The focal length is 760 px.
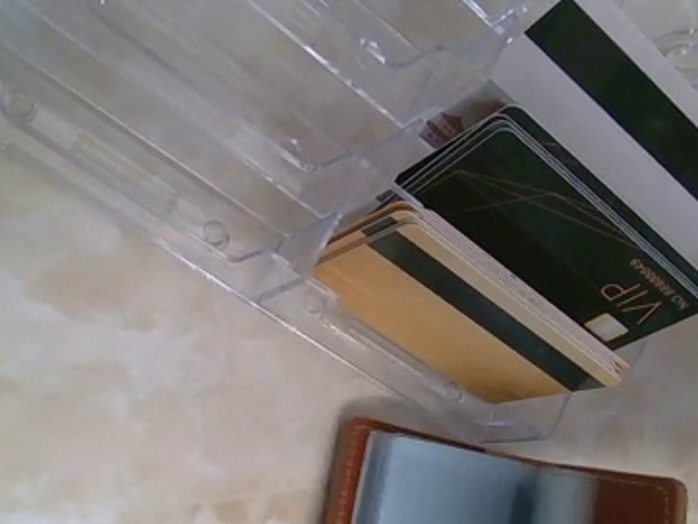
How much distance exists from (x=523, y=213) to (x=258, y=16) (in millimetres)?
102

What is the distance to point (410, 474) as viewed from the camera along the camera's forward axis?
9.17 inches

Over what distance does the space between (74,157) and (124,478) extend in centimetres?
8.7

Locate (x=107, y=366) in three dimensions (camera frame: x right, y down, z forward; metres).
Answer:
(-0.065, 0.028, 0.201)

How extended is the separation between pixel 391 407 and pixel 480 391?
3.3 centimetres

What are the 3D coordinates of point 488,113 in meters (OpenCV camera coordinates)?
(0.034, -0.037, 0.192)

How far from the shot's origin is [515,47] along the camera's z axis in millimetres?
183

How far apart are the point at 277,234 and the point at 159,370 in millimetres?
54

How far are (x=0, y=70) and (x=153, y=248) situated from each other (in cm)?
6.0

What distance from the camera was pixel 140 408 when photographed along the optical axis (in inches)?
8.04

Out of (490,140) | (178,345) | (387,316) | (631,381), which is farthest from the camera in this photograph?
(631,381)

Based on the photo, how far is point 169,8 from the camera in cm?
22.1

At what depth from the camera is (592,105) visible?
190mm

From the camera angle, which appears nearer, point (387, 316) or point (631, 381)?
point (387, 316)

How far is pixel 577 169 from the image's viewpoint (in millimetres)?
194

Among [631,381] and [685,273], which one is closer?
[685,273]

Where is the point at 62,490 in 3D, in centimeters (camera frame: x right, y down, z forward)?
(-7.4, 5.9, 19.1)

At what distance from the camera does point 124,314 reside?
0.205 meters

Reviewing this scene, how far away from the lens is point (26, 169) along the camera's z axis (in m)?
0.196

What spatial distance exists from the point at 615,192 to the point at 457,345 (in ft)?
0.216

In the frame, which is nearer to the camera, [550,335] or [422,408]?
[550,335]

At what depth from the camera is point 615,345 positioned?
233mm

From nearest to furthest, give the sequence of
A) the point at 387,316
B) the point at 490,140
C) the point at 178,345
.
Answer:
1. the point at 490,140
2. the point at 178,345
3. the point at 387,316
